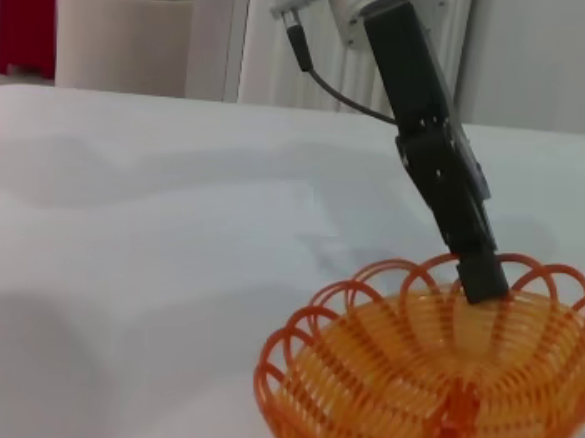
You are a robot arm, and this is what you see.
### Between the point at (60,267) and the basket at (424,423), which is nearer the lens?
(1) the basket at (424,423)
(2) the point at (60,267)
(1) the basket at (424,423)

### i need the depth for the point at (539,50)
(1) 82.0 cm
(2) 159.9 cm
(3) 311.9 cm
(2) 159.9 cm

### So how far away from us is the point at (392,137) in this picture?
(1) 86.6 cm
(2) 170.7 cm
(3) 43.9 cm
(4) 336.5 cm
(1) 86.6 cm

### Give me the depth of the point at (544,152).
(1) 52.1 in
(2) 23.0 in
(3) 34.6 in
(3) 34.6 in

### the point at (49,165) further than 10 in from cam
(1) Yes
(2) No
(1) Yes

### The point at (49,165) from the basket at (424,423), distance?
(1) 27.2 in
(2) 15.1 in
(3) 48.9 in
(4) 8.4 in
(2) 15.1 in

